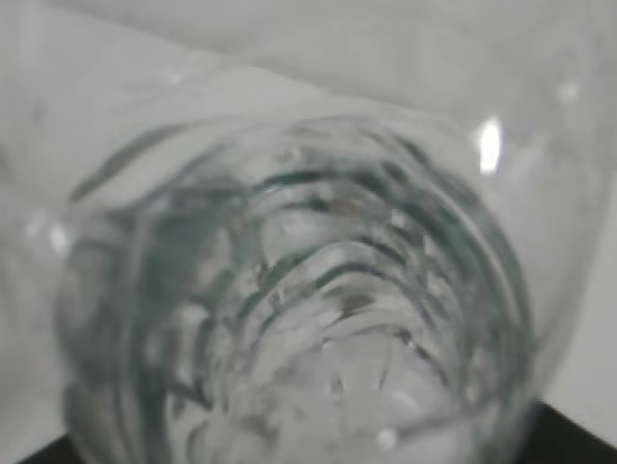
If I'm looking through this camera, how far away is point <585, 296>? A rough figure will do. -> approximately 41 cm
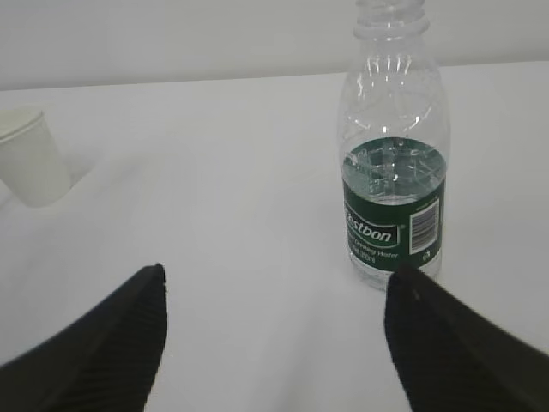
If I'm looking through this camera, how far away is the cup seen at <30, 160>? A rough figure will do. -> approximately 39 cm
